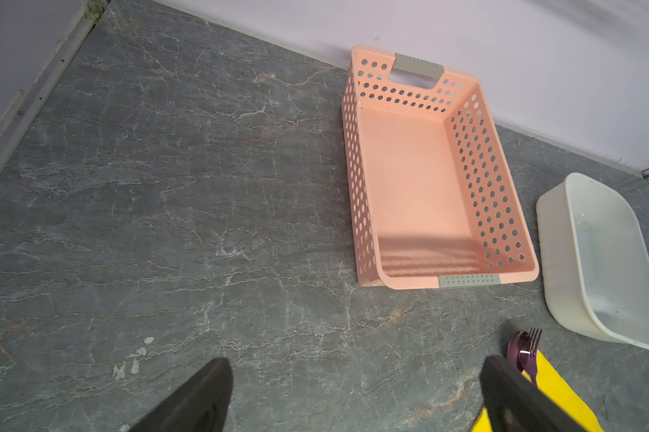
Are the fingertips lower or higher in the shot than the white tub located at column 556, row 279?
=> lower
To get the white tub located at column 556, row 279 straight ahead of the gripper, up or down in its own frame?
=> down
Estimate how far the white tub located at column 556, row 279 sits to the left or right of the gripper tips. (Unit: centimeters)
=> 31.3 centimeters right
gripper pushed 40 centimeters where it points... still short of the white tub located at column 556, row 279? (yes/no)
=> no
